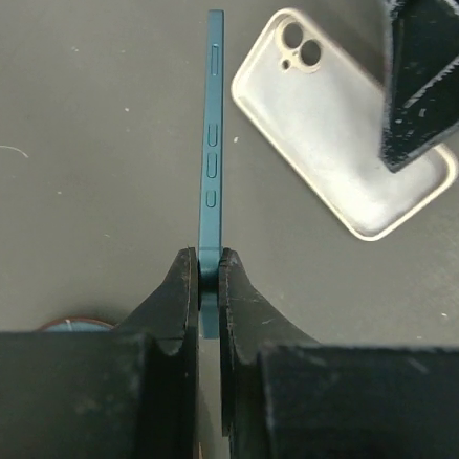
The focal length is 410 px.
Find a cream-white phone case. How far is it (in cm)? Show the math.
Location: (340, 124)
Edges: (251, 50), (419, 210)
Apparent size = √((419 − 251)² + (210 − 50)²) = 232 px
Actual size ≈ 16.3 cm
Depth = focal length × actual size ÷ apparent size = 410 × 16.3 ÷ 232 = 28.8 cm
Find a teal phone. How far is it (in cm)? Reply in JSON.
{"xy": [212, 145], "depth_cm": 15.6}
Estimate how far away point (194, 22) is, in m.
0.330
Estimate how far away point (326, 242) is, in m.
0.287
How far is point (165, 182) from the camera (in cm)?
34.1
